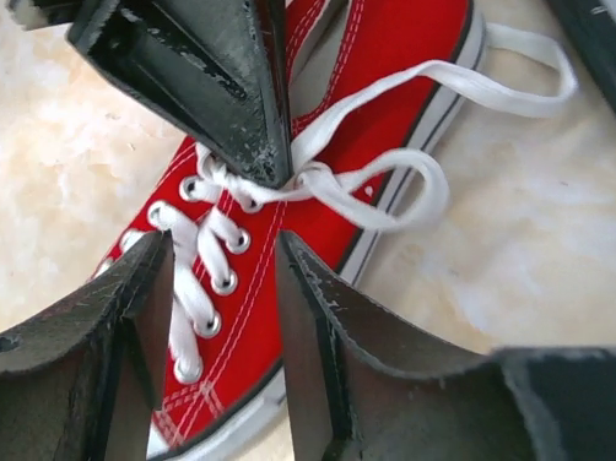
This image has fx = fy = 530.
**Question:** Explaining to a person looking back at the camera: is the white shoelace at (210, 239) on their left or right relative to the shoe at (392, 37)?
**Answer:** right

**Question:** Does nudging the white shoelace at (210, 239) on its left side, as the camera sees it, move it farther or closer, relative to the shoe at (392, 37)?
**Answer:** closer

